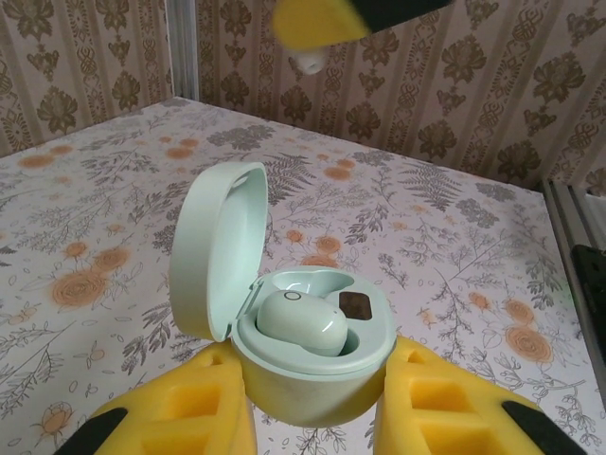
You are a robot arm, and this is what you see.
Does the pale earbud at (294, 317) come in wider than 1.1 inches?
no
in the photo, does the pale earbud have to go down or up to get to the charging case at (306, 389)?
down
